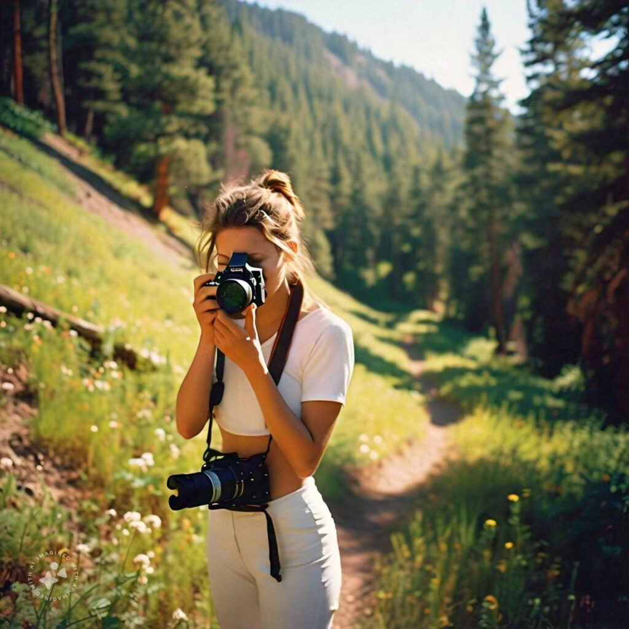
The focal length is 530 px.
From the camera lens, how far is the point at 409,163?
250 ft

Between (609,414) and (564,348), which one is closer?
(609,414)

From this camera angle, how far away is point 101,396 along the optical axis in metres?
4.71

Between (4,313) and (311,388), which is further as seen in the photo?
(4,313)

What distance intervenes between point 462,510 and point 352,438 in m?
3.30

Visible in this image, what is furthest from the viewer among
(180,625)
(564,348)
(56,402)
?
(564,348)

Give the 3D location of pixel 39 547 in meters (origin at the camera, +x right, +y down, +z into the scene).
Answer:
(-1.63, 1.38, 3.14)

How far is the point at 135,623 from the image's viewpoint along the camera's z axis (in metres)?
2.78

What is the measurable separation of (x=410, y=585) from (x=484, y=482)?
253cm

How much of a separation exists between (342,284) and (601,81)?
56614mm

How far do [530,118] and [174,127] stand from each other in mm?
15481

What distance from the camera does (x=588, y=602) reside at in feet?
11.1

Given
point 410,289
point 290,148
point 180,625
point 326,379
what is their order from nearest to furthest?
1. point 326,379
2. point 180,625
3. point 290,148
4. point 410,289

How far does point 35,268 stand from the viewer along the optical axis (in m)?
6.60

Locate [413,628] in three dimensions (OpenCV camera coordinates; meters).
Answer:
(0.70, 2.24, 3.78)

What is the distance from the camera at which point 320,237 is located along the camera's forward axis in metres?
53.3

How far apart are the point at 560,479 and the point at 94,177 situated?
1730 centimetres

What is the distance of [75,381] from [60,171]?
10.6m

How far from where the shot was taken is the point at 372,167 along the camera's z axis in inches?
3034

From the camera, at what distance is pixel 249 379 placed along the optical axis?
193 centimetres

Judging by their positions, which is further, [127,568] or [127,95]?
[127,95]

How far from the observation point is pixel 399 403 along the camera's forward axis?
12180mm

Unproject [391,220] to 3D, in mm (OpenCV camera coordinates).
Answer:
(9234, -11220, 63562)
